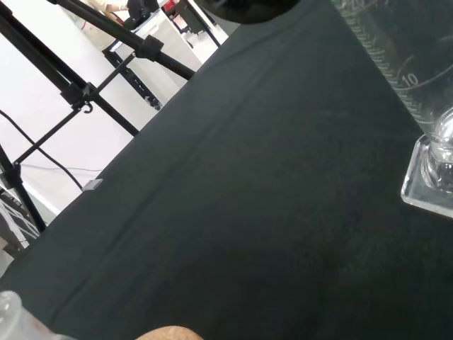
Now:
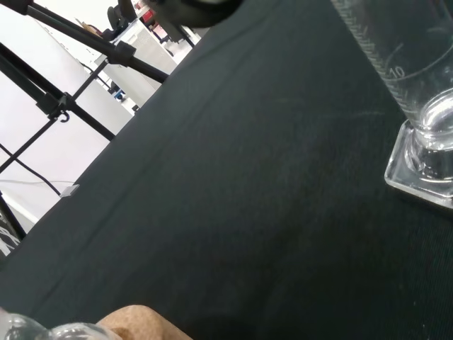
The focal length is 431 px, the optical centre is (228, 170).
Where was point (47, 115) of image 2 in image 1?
[71, 105]
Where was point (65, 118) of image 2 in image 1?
[88, 109]
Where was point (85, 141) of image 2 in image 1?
[103, 130]
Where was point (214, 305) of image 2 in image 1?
[256, 330]
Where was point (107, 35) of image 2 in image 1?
[129, 24]
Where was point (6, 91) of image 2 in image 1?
[27, 77]
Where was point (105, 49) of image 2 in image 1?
[133, 43]
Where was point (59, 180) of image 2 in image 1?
[78, 168]
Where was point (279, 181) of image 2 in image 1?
[324, 200]
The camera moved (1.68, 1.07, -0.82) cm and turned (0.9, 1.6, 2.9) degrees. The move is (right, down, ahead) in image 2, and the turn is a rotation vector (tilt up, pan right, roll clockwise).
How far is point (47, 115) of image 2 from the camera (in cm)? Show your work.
Match in image 1: (71, 105)
Lens distortion: small
Without the rotation = (71, 105) rotated by (-0.9, -1.6, -2.9) degrees = (55, 120)
Shift in x = 55 - 47 = 8 px, too small to triangulate
Estimated depth ≈ 81.1 cm
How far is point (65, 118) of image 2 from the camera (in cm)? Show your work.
Match in image 1: (88, 109)
Lens distortion: small
Without the rotation = (88, 109) rotated by (-0.9, -1.6, -2.9) degrees = (72, 123)
Shift in x = 72 - 65 = 7 px, too small to triangulate
Estimated depth ≈ 84.1 cm
